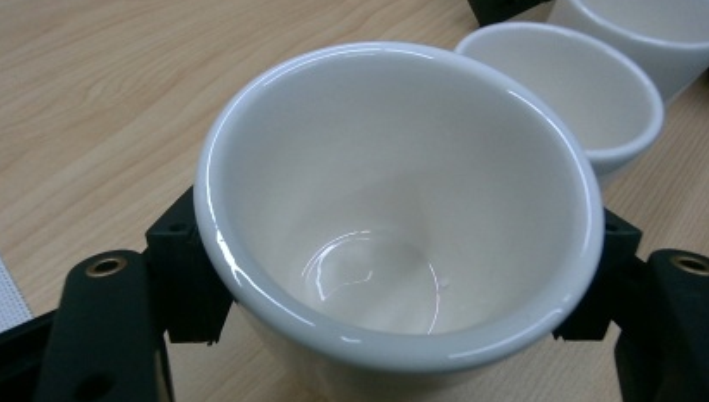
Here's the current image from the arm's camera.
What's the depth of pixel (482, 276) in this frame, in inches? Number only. 4.0
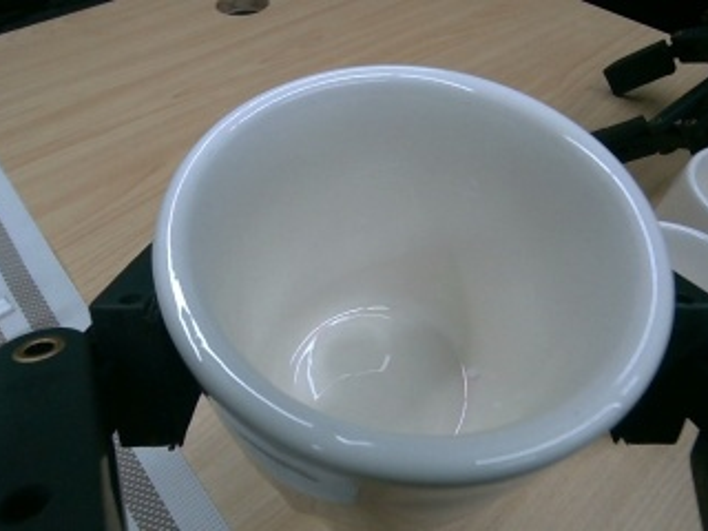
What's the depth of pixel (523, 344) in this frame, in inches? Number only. 4.1
